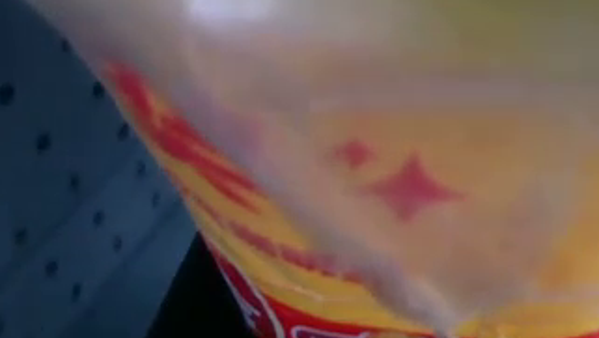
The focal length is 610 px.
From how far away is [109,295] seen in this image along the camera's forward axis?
0.267 m

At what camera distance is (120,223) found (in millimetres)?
257

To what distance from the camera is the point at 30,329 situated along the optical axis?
0.238 m

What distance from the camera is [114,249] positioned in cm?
26.0

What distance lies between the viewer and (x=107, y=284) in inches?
10.41

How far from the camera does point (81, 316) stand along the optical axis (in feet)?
0.847

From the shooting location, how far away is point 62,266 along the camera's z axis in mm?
238

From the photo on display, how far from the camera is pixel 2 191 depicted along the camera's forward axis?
201 mm

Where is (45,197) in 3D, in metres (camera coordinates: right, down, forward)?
(-0.087, 0.009, 0.217)

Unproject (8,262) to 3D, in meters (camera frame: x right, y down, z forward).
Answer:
(-0.097, 0.031, 0.215)

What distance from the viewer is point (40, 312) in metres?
0.238
